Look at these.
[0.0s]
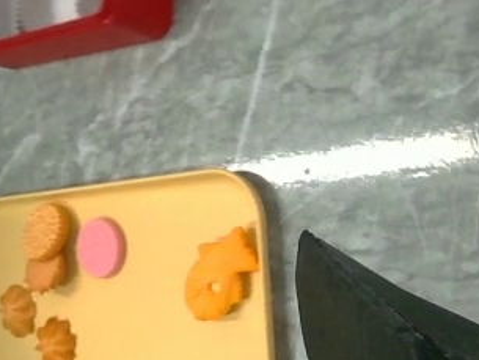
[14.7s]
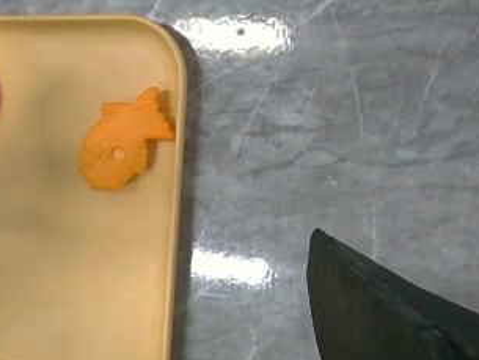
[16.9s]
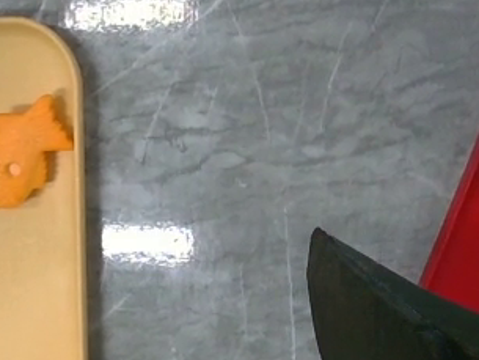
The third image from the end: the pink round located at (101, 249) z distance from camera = 44.8 cm
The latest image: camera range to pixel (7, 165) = 28.9 cm
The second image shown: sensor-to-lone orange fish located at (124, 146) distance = 32.1 cm
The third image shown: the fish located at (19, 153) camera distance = 28.7 cm
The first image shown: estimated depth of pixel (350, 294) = 11.0 cm
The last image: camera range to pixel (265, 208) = 29.4 cm
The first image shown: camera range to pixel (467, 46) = 32.3 cm
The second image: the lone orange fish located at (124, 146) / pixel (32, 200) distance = 7.8 cm
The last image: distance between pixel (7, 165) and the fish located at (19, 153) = 0.9 cm
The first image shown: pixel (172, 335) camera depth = 41.6 cm
